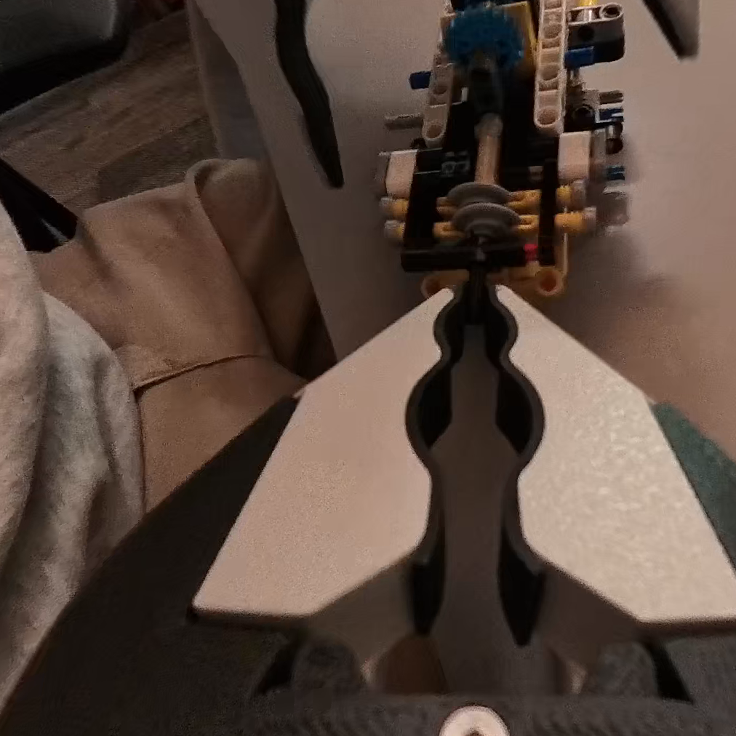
1. Is the point at (552, 654) set back farther from the camera than the point at (293, 616)?
yes
2. What is the true 3D distance from the point at (340, 49) to the point at (329, 249)?
115 millimeters
3. Is it the point at (415, 486) or the point at (340, 49) that's closer to the camera?
the point at (415, 486)
4. distance from camera to the point at (153, 300)?
284 millimeters
5. What is the distance between the camera and the point at (327, 296)?
211 millimeters
6. Say the depth of the point at (329, 249).
221 millimeters
7. I need the actual distance from the point at (293, 616) to the point at (153, 300), not the on-screen one.
239 millimeters
